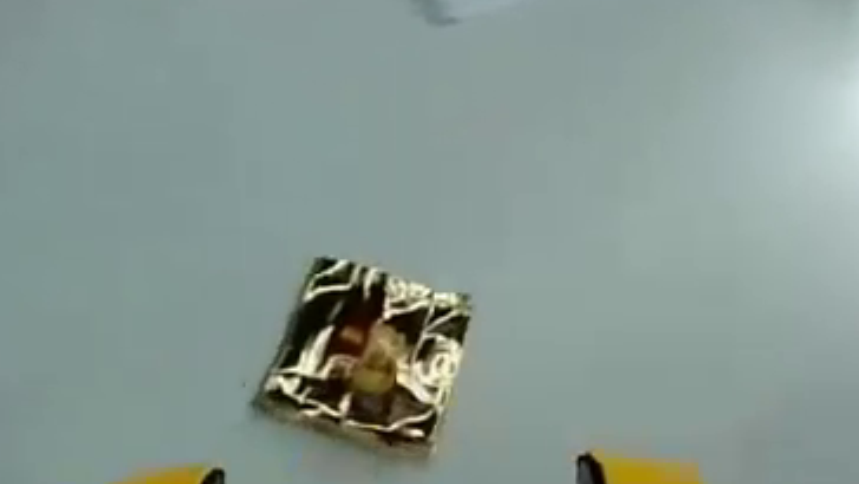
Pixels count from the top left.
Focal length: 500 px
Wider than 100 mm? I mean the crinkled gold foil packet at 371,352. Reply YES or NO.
NO
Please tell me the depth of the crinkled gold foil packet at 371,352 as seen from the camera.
168 mm
